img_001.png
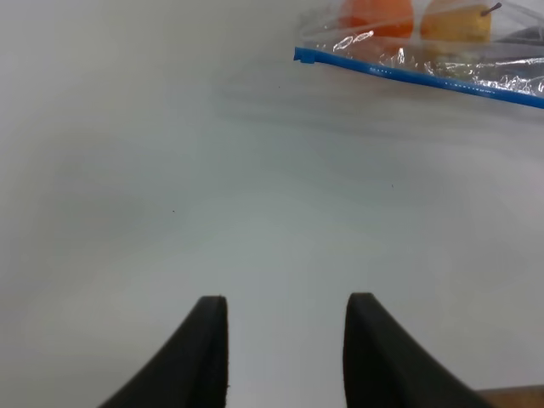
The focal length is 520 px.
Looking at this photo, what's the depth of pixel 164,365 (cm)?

Roughly 8.1 cm

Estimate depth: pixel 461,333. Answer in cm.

Roughly 36.6 cm

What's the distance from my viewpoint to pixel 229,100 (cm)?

Roughly 42.0 cm

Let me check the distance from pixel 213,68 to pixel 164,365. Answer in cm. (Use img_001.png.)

Roughly 37.6 cm

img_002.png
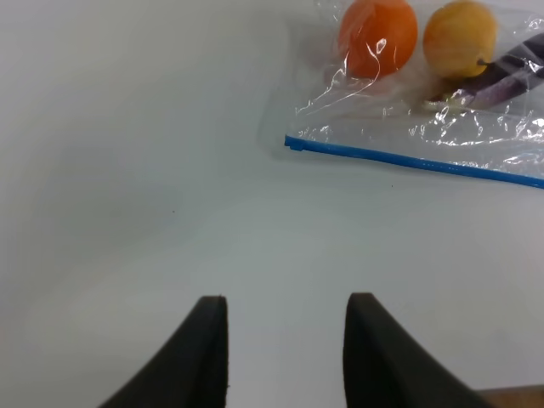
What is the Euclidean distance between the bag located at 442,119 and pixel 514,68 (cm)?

Roughly 6.7 cm

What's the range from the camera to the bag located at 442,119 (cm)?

Roughly 42.6 cm

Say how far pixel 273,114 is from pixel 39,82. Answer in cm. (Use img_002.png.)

Roughly 18.8 cm

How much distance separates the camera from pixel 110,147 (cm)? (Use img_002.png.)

Roughly 39.9 cm

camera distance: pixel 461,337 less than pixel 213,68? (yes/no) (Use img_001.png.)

Yes

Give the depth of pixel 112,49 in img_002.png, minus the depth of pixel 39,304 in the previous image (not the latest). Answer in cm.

7.6 cm

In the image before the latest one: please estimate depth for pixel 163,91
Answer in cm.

Roughly 41.9 cm

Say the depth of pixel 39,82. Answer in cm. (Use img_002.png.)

Roughly 41.6 cm

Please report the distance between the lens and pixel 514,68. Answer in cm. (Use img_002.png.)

Roughly 41.6 cm

